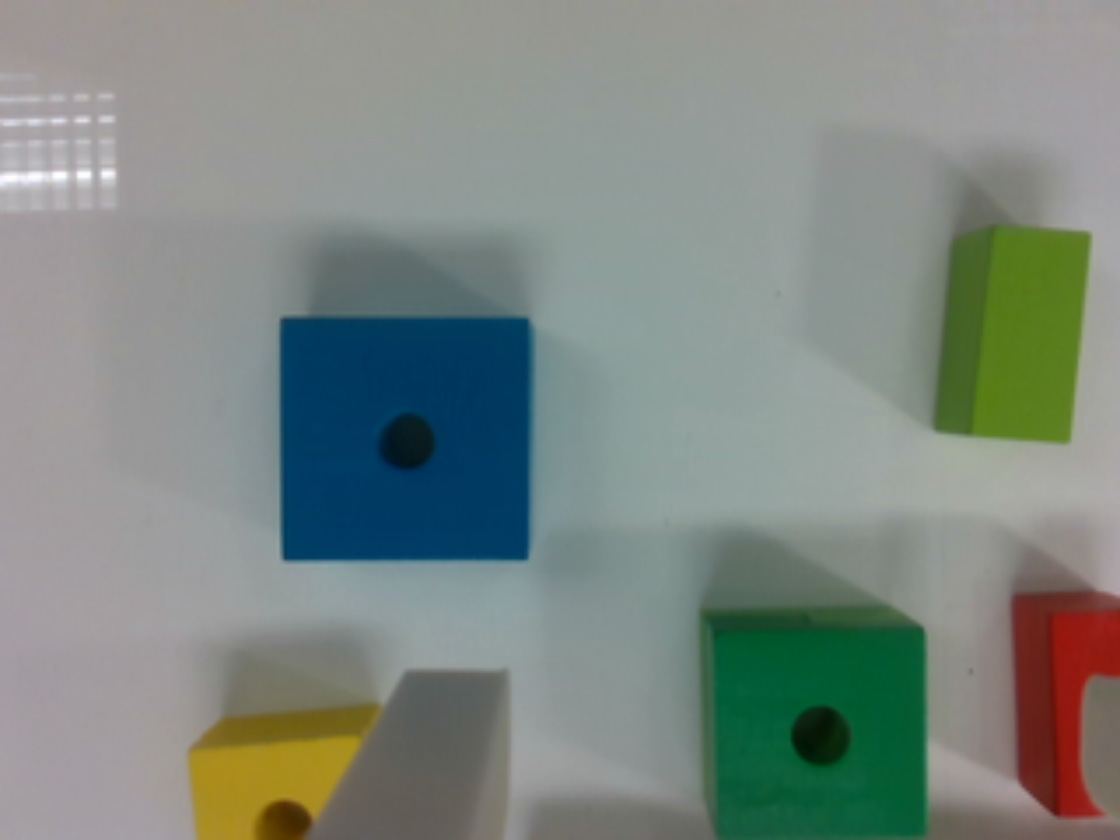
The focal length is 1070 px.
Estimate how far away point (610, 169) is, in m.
0.33
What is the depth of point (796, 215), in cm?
32.8
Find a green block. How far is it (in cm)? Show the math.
Pixel: (1016, 278)
Opposite edges: (1002, 434), (1022, 228)
Size in the image = √((1022 - 1002)² + (434 - 228)²) = 207 px
Physical size ≈ 5.7 cm
Distance from the camera = focal length · physical size / size in the image = 1070 · 5.7 / 207 = 29.5 cm
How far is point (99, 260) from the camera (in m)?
0.33
